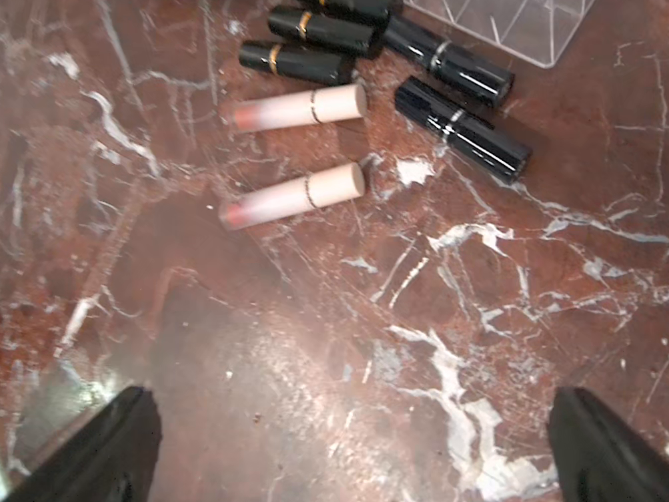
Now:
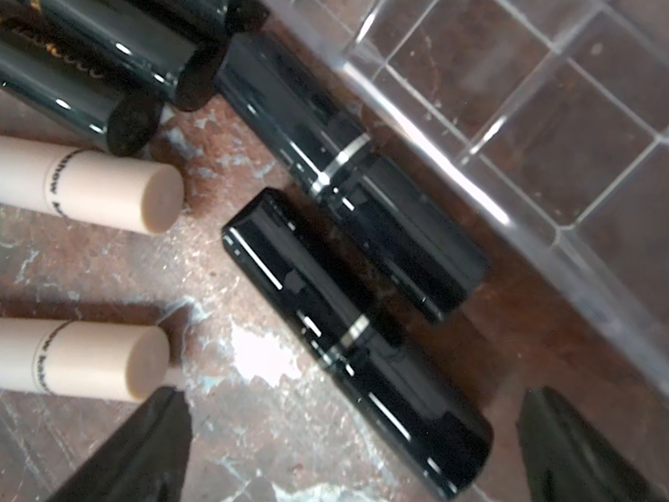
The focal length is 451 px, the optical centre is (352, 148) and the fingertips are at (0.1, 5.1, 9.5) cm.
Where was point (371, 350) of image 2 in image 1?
[462, 121]
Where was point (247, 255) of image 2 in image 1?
[405, 100]
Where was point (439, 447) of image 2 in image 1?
[501, 154]
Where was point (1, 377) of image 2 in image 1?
[285, 204]
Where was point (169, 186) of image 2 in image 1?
[363, 95]
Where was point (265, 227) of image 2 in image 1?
[411, 88]
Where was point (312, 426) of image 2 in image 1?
[445, 196]
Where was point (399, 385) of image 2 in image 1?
[480, 131]
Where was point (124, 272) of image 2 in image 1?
[337, 152]
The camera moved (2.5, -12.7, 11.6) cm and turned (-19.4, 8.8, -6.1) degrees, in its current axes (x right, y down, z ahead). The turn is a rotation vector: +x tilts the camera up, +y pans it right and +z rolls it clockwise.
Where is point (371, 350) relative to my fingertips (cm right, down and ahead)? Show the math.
Same point in image 1: (462, 121)
Lens distortion: small
Without the rotation = (462, 121) rotated by (19.4, -8.8, 6.1) degrees = (407, -30)
Parallax in y = -30 − 350 = -380 px
Pixels from centre = -30 − 148 = -178 px
Depth = (focal length × move down − pixels from centre × move ahead) / parallax = (451 × (-12.7) − (-178) × 11.6) / (-380) = (-5727.7 − (-2064.8)) / (-380) = -3662.9 / (-380) = 9.6 cm
Right of the camera ≈ 0.4 cm
Down from the camera ≈ 4.0 cm
From the fingertips = (right, down, depth) − fingertips = (0.4, 4.0, 9.6) − (0.1, 5.1, 9.5) = (0.3, -1.1, 0.1) cm
Between the fingers? maybe
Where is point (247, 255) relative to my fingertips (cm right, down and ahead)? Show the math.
Same point in image 1: (405, 100)
Lens distortion: small
Without the rotation = (405, 100) rotated by (19.4, -8.8, 6.1) degrees = (351, -63)
Parallax in y = -63 − 255 = -318 px
Pixels from centre = -63 − 148 = -211 px
Depth = (focal length × move down − pixels from centre × move ahead) / parallax = (451 × (-12.7) − (-211) × 11.6) / (-318) = (-5727.7 − (-2447.6)) / (-318) = -3280.1 / (-318) = 10.3 cm
Right of the camera = (x − centre x) × depth / focal length = (247 − 352) × 10.3 / 451 = -2.4 cm
Down from the camera = (y − centre y) × depth / focal length = (255 − 148) × 10.3 / 451 = 2.4 cm
From the fingertips = (right, down, depth) − fingertips = (-2.4, 2.4, 10.3) − (0.1, 5.1, 9.5) = (-2.5, -2.7, 0.8) cm
Between the fingers? no
